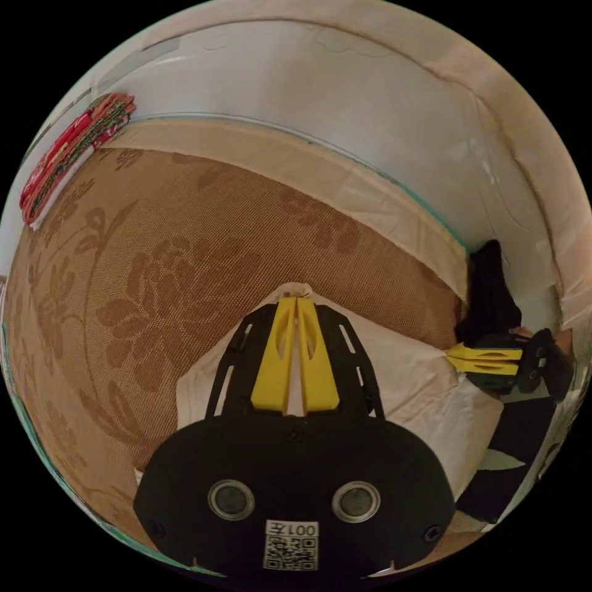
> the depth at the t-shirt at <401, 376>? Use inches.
Looks like 8.0 inches.
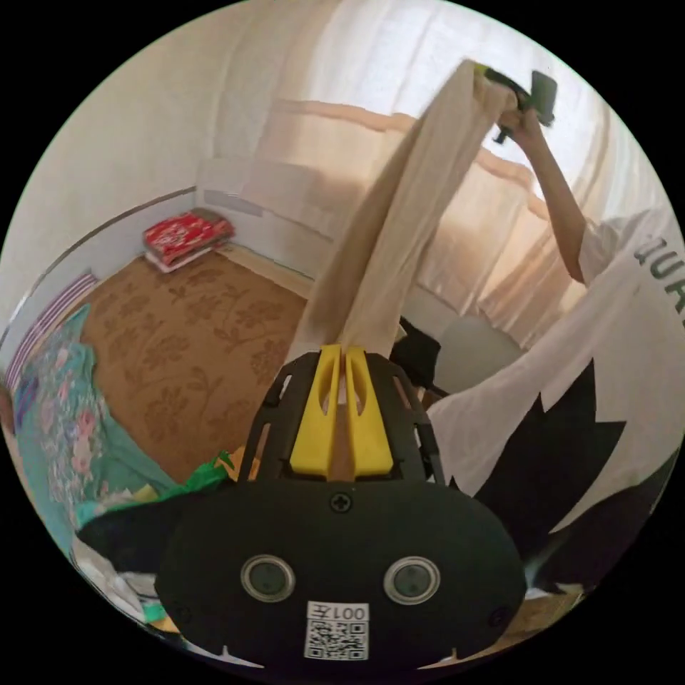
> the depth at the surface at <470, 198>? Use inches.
Looks like 24.6 inches.
